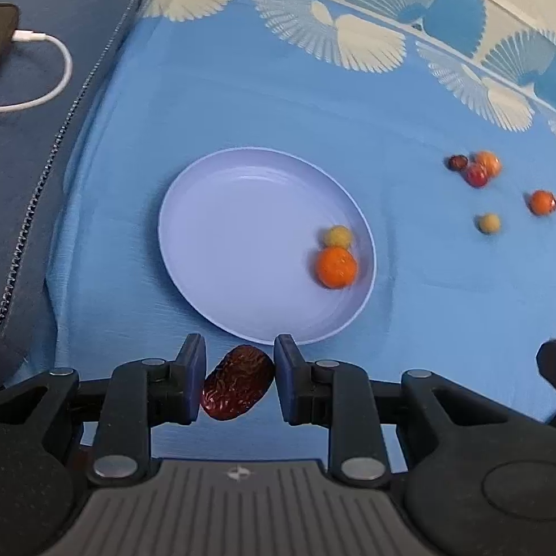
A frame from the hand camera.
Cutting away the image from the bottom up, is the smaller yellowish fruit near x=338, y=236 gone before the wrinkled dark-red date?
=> no
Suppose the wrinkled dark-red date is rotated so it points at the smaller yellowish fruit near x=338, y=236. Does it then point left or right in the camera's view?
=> right
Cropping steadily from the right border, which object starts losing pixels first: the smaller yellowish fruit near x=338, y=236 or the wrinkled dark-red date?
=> the smaller yellowish fruit
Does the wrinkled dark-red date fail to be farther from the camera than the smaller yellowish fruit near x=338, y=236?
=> yes
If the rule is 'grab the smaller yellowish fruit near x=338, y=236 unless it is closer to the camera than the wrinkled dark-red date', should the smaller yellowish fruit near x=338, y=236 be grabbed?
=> yes
